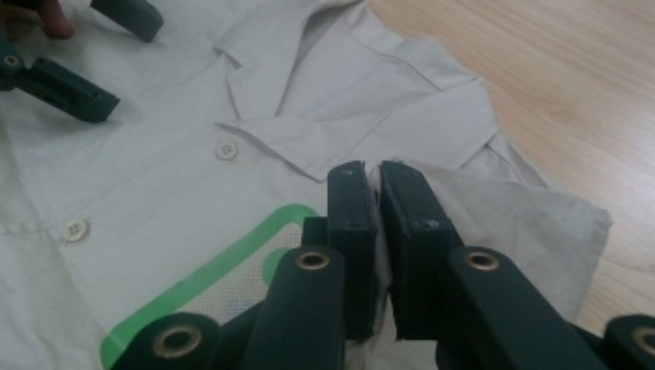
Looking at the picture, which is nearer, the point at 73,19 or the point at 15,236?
the point at 15,236

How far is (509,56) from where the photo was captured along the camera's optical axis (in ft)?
0.886

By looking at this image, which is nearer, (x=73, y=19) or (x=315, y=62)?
(x=315, y=62)

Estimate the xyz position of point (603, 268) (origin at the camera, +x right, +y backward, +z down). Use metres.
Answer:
(0.126, -0.182, 0.038)

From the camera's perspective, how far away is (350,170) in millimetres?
102

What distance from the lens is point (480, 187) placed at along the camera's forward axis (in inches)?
5.14

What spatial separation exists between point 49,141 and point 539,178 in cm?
24.9

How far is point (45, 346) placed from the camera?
0.148m

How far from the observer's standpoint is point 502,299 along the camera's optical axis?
6.1 centimetres

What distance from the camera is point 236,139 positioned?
0.209 metres

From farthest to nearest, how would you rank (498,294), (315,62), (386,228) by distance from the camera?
1. (315,62)
2. (386,228)
3. (498,294)

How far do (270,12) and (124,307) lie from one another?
193mm

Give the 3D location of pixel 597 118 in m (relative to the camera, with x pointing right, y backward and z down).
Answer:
(0.163, -0.238, -0.040)

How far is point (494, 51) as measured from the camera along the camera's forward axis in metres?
0.273

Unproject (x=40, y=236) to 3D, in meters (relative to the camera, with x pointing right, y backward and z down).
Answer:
(-0.122, -0.175, 0.022)

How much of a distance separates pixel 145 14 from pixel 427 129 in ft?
0.618

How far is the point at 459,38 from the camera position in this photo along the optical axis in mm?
281

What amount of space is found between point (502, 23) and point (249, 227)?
241mm

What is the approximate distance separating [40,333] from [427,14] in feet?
0.966

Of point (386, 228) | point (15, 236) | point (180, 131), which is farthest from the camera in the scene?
point (180, 131)

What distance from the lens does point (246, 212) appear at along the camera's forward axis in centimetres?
19.1

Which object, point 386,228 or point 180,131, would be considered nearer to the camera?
point 386,228

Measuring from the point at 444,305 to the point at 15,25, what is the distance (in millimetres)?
316
